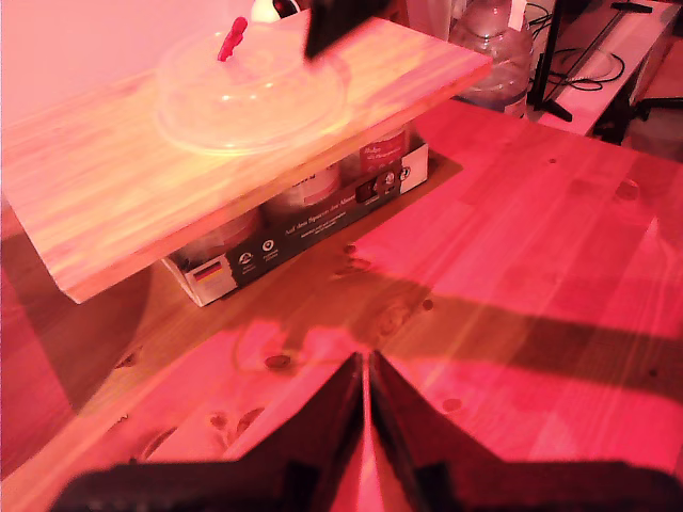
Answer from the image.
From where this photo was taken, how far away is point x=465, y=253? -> 51.4 centimeters.
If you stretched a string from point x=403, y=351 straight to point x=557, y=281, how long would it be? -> 17.3 centimeters.
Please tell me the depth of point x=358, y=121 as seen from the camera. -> 44.7 centimeters.
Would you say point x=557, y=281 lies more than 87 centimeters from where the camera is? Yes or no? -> No.
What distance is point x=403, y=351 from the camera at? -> 43.5 centimeters.
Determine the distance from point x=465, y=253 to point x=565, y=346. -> 13.8 centimeters.
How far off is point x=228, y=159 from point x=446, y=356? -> 25.8 centimeters.
